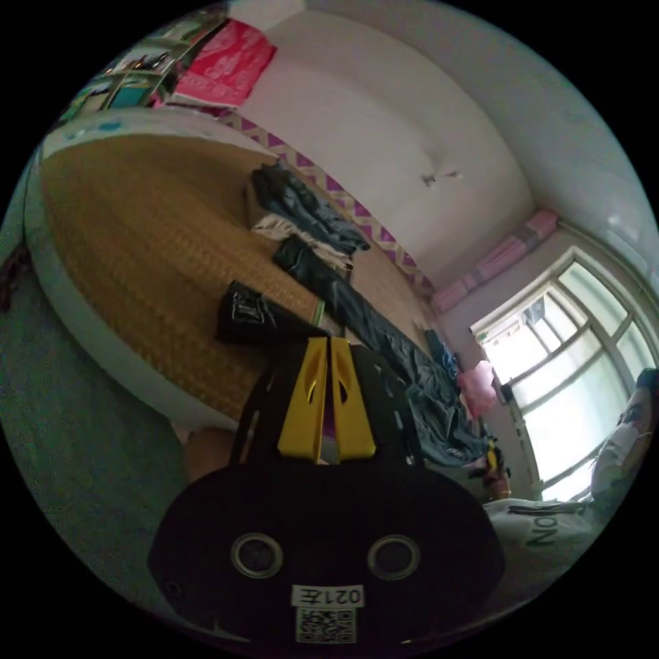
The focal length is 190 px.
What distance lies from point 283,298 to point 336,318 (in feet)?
0.510

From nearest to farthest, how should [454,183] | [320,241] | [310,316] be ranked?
[310,316], [320,241], [454,183]

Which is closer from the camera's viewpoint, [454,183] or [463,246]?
[454,183]

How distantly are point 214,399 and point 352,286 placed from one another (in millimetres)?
582

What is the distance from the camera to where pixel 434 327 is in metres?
1.665

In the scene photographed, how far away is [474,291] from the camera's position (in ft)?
6.415

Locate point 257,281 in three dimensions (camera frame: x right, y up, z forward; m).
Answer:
(-0.138, 0.101, 0.340)

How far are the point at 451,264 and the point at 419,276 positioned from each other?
0.463 m

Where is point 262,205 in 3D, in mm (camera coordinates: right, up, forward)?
(-173, 324, 404)

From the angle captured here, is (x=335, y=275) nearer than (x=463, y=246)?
Yes

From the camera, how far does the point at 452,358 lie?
114.5 cm

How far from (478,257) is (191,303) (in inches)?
116.00

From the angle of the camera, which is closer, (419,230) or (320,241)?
(320,241)

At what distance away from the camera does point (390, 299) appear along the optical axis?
3.220 feet

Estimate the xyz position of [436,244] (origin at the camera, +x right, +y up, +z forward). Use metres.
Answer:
(1.270, 1.119, 2.024)

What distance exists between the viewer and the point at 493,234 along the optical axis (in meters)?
1.763

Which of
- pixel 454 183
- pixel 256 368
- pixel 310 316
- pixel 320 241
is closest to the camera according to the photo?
pixel 256 368

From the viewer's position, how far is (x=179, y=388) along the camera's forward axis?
0.565 feet

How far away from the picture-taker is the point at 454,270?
2.203m

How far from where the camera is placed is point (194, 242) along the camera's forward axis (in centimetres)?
27.1

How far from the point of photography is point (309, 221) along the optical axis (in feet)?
1.630

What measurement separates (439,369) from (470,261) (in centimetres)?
207.1

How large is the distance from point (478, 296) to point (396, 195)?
147.4 cm
